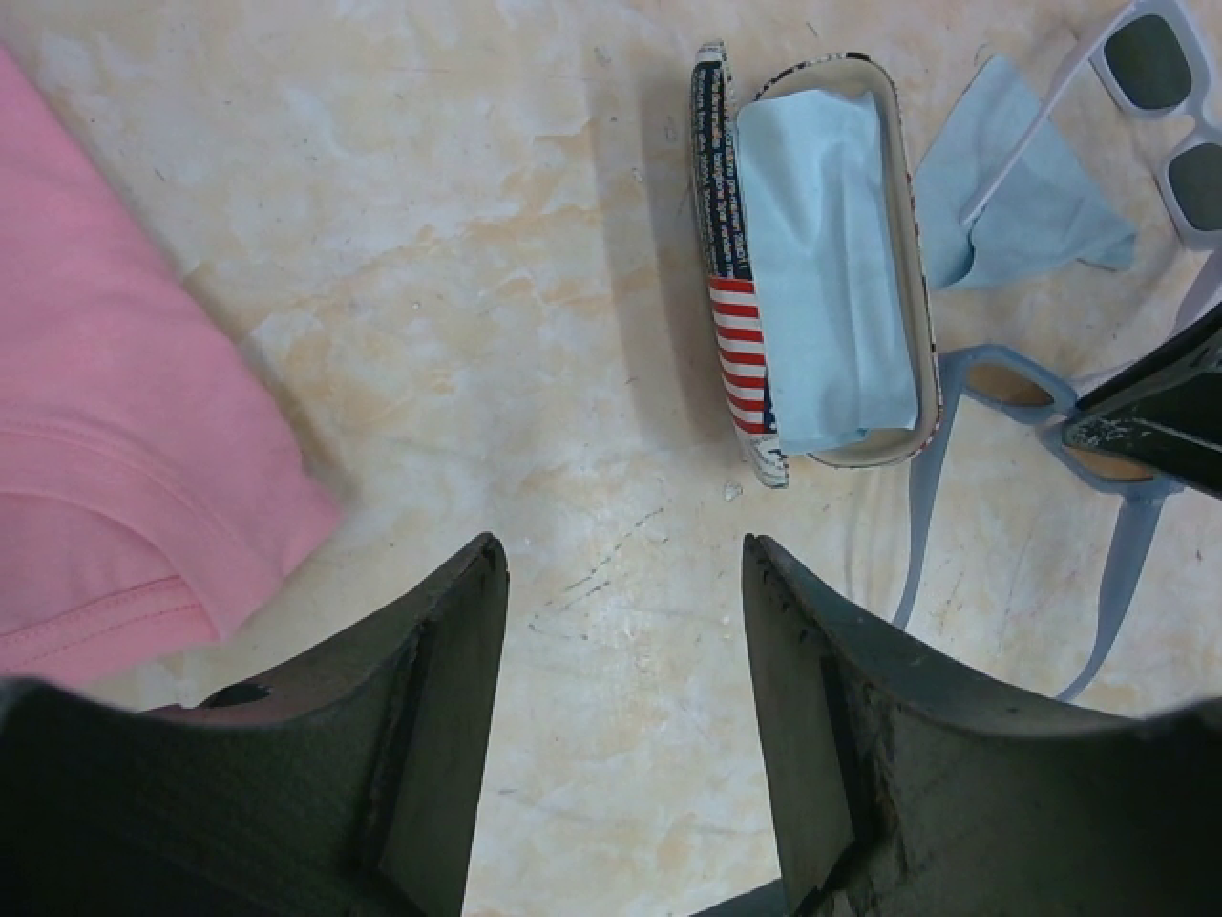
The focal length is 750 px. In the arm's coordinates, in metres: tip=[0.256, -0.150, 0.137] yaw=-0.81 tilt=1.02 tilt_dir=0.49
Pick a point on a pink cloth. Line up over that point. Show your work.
Pink cloth: pixel (163, 507)
Going straight down, the gripper lands at: (494, 544)
Offset right in the image ≈ -0.099 m
Offset up in the image ≈ 0.012 m
Image right, in the arm's axes = (cos(yaw), sin(yaw)) = (cos(-0.81), sin(-0.81)) = (0.689, -0.724)
Image up, in the arm's axes = (-sin(yaw), cos(yaw)) = (0.724, 0.689)
Move = offset right × image right + offset up × image up = -0.099 × (0.689, -0.724) + 0.012 × (0.724, 0.689) = (-0.060, 0.080) m
Target = tip + move = (0.256, -0.150) + (-0.060, 0.080) = (0.196, -0.070) m
Distance to move = √((-0.060)² + 0.080²) = 0.100 m
Lined up already (within 0.02 m)? 0.100 ≥ 0.02, so no
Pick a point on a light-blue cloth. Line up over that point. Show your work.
Light-blue cloth: pixel (1051, 218)
Going straight down, the gripper lands at: (494, 544)
Offset right in the image ≈ 0.278 m
Offset up in the image ≈ 0.158 m
Image right, in the arm's axes = (cos(yaw), sin(yaw)) = (cos(-0.81), sin(-0.81)) = (0.689, -0.724)
Image up, in the arm's axes = (-sin(yaw), cos(yaw)) = (0.724, 0.689)
Move = offset right × image right + offset up × image up = 0.278 × (0.689, -0.724) + 0.158 × (0.724, 0.689) = (0.306, -0.092) m
Target = tip + move = (0.256, -0.150) + (0.306, -0.092) = (0.562, -0.242) m
Distance to move = √(0.306² + (-0.092)²) = 0.320 m
Lined up already (within 0.02 m)? 0.320 ≥ 0.02, so no
